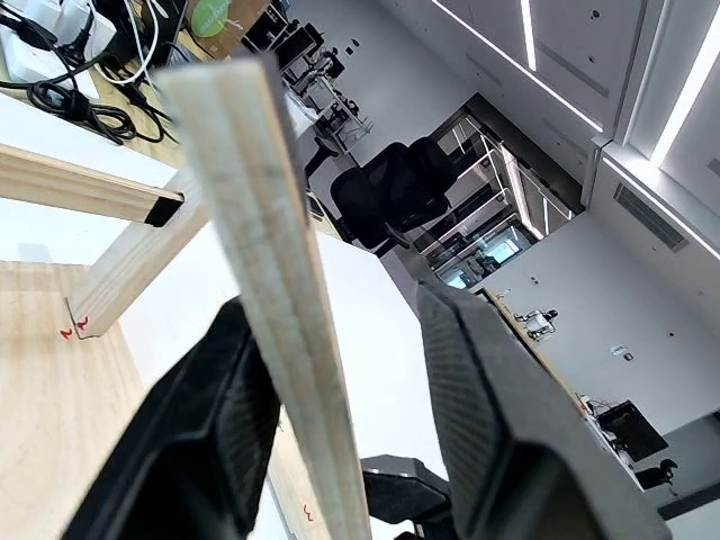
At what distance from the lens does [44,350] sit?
22.0cm

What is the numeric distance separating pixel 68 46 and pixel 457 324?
0.629 m

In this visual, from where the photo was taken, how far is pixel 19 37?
40.5cm

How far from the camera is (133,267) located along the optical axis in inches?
9.47

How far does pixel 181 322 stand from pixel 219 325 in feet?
1.054

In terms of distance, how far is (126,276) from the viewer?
0.241m

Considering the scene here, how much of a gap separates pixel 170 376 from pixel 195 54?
128.6 cm

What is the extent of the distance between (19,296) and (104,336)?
57 mm

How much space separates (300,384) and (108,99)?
0.647 metres

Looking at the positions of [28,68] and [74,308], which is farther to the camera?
[28,68]

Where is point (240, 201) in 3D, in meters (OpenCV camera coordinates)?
(-0.017, -0.011, 0.048)

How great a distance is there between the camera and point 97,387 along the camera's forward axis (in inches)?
9.07

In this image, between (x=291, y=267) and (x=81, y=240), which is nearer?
(x=291, y=267)

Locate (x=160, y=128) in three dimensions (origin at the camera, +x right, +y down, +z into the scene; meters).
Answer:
(-0.336, -0.254, 0.582)

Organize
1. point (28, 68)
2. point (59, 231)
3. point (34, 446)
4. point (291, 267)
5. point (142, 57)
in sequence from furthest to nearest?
point (142, 57)
point (28, 68)
point (59, 231)
point (34, 446)
point (291, 267)

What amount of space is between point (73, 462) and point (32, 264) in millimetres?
147

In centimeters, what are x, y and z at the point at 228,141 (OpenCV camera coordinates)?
(-1.7, -1.8, 4.5)

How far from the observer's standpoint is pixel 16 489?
16.9 centimetres

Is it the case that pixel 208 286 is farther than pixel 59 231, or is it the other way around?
pixel 208 286

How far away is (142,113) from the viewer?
568 millimetres

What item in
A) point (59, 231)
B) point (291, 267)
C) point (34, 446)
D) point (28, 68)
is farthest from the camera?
point (28, 68)

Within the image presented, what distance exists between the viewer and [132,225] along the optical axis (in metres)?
0.246

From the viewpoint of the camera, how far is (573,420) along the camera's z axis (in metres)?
0.051
